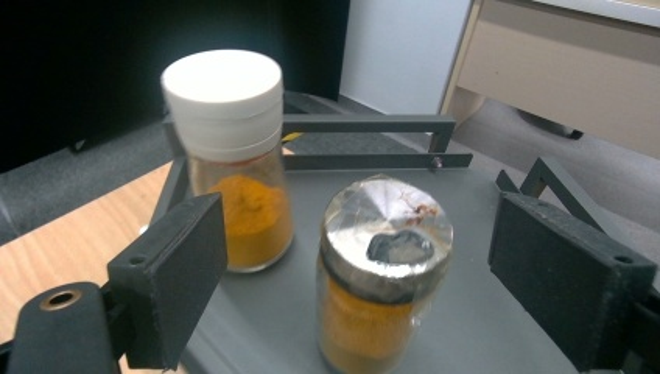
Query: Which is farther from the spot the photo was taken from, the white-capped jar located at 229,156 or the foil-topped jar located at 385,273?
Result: The white-capped jar.
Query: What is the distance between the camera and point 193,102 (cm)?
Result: ~14.8 cm.
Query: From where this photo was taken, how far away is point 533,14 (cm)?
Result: ~127.7 cm.
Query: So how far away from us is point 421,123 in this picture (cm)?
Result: ~29.5 cm.
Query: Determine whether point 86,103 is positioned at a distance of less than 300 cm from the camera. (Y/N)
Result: Y.
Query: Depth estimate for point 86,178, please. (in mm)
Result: ~1296 mm.
